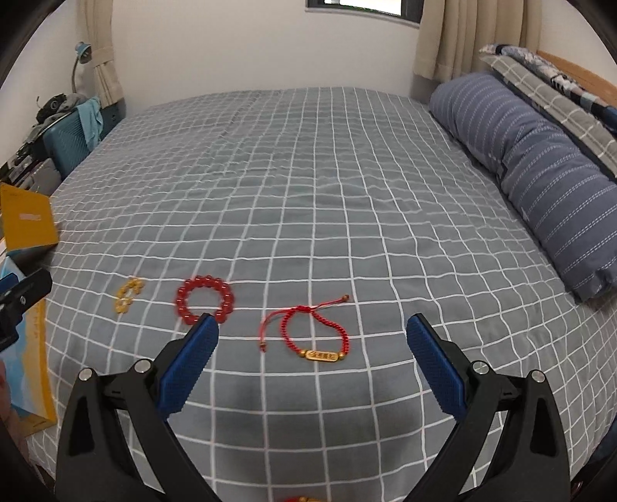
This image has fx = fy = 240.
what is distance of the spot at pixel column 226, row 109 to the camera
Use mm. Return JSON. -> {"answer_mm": 717}
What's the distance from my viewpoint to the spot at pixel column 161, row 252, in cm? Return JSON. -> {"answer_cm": 29.1}
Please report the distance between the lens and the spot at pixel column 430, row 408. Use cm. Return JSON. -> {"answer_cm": 17.0}
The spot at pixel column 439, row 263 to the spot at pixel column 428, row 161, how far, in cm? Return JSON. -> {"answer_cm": 36.9}
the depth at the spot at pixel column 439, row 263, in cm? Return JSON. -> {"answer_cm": 29.4}
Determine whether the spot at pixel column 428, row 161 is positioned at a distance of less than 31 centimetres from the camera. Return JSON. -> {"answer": false}
